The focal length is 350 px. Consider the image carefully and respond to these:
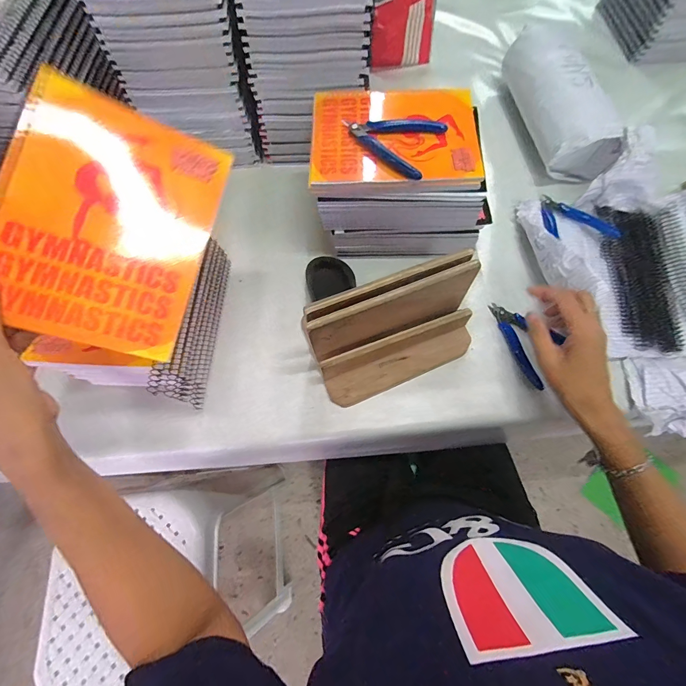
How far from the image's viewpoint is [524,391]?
0.433m

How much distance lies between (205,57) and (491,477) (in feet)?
2.291

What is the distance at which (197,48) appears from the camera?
0.420 metres

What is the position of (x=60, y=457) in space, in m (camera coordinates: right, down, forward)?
(-0.203, 0.083, 0.250)

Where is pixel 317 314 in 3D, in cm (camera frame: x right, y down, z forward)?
(-2.7, -3.0, 37.1)

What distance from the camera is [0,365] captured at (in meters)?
0.234

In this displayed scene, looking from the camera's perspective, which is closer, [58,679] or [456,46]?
[58,679]

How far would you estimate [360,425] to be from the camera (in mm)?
434

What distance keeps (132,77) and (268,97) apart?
169 millimetres

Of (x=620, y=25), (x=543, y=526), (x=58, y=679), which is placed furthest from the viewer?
(x=543, y=526)

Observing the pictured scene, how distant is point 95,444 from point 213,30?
0.508 m

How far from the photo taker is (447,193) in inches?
16.22

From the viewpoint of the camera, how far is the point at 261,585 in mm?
997

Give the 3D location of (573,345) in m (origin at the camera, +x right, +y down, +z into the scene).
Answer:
(0.244, 0.003, 0.367)

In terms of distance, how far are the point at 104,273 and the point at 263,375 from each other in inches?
8.54

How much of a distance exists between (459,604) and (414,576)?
0.073 m

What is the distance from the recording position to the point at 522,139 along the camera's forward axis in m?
0.568

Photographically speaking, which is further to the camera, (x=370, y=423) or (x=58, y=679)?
(x=58, y=679)

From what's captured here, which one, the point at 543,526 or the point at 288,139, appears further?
the point at 543,526

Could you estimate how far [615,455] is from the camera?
34.6cm

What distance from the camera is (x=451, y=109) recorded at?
432mm

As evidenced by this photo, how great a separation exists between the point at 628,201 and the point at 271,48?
0.522 meters

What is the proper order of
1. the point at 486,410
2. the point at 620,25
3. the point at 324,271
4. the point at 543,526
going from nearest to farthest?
the point at 486,410 → the point at 324,271 → the point at 620,25 → the point at 543,526
